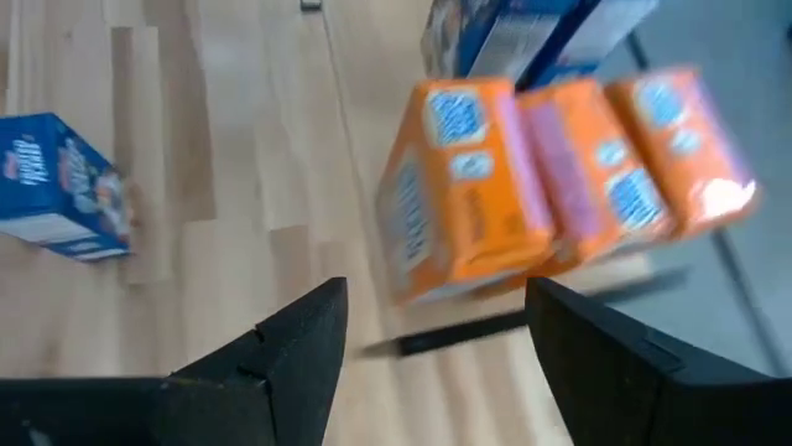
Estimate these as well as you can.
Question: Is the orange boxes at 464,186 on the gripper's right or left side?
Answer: Right

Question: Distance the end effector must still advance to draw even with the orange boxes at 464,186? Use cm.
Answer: About 4.1 centimetres

